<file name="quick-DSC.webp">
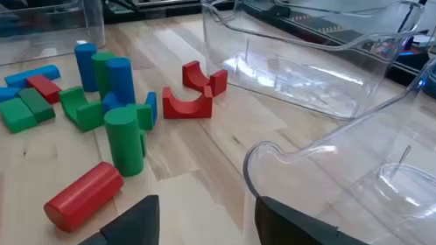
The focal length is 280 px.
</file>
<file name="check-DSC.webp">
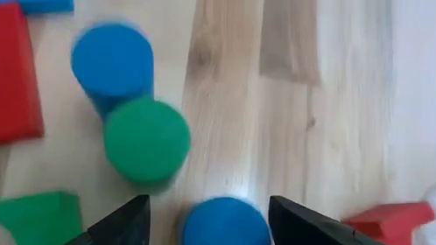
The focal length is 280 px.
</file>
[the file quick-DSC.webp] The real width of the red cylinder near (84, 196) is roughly 1.3 inches.
